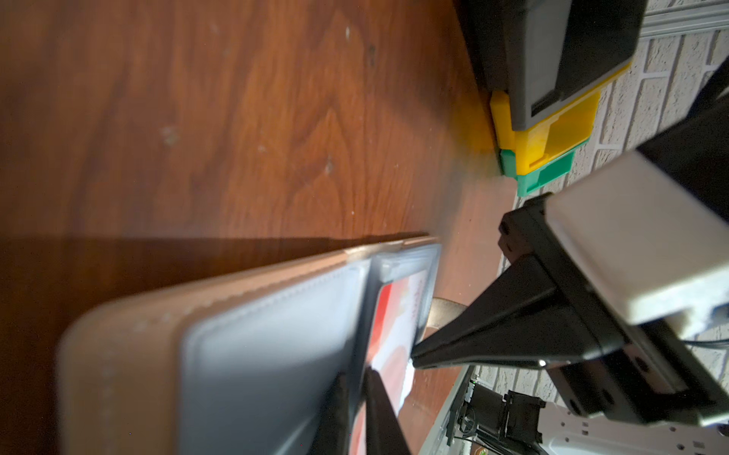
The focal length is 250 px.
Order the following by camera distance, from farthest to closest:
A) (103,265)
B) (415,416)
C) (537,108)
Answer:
(415,416) → (537,108) → (103,265)

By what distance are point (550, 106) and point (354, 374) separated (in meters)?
0.20

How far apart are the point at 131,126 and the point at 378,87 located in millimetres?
69

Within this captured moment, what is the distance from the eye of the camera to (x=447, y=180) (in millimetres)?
162

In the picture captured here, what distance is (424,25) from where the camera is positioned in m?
0.10

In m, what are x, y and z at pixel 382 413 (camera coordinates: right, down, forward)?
(0.006, 0.047, 0.072)

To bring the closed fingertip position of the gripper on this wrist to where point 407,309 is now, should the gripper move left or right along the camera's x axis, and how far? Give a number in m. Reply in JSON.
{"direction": "right", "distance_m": 0.024}

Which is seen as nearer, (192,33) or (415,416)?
(192,33)

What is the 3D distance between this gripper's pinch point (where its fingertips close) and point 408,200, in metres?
0.07

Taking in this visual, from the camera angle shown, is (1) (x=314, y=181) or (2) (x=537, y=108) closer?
(1) (x=314, y=181)

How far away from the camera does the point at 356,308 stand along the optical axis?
0.09m

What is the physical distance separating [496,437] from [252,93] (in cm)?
59.0

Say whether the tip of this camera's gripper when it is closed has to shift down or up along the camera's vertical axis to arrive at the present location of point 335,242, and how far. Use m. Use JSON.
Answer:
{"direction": "up", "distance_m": 0.047}

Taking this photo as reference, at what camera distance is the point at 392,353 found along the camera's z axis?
0.12 m

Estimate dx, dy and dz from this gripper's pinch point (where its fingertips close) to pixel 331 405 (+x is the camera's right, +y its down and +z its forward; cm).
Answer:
(-0.8, -0.3, -2.1)

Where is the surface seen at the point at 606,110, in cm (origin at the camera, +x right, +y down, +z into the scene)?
(61.7, -28.6, 63.6)

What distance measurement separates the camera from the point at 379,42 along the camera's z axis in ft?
0.27

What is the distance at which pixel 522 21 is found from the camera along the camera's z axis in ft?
0.33

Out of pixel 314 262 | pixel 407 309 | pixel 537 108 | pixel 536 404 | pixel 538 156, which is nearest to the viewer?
pixel 314 262

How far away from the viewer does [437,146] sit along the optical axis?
13.7 centimetres

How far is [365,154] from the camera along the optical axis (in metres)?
0.09

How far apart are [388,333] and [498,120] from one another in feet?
0.68

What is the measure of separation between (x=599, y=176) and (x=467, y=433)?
21.53 inches

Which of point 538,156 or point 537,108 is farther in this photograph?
point 538,156

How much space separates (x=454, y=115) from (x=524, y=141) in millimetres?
98

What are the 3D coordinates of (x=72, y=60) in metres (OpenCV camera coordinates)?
(-0.037, -0.021, 0.033)

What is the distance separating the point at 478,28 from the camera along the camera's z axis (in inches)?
5.26
